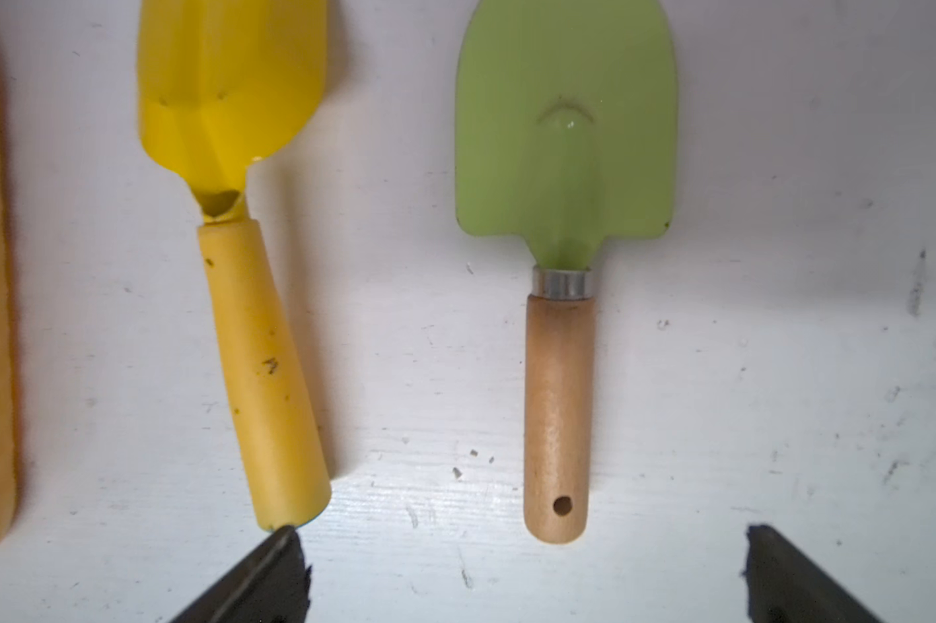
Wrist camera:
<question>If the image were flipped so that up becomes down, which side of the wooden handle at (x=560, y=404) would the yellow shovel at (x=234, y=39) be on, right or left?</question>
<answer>Left.</answer>
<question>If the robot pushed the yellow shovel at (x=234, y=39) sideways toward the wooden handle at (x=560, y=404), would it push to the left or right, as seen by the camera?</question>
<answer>Right.</answer>
